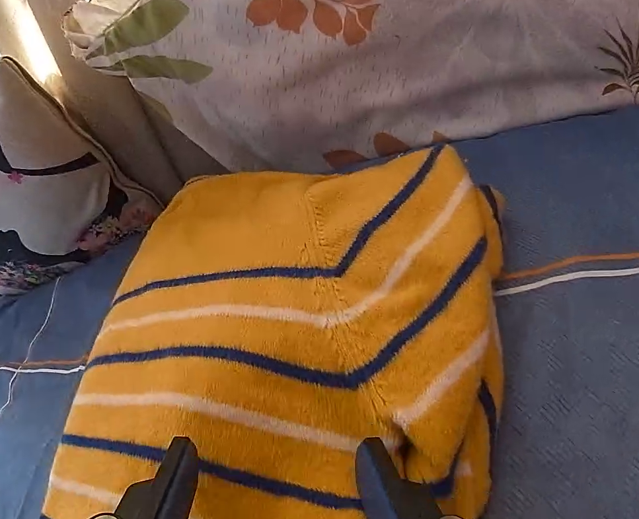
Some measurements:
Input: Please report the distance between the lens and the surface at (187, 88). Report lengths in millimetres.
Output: 281 millimetres
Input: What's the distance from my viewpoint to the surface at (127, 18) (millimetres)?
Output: 232 millimetres
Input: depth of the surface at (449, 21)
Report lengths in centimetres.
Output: 21.3 centimetres
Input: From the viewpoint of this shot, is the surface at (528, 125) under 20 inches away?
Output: yep
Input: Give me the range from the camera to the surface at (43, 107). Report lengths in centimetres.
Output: 26.0 centimetres
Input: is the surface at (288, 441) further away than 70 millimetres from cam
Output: yep
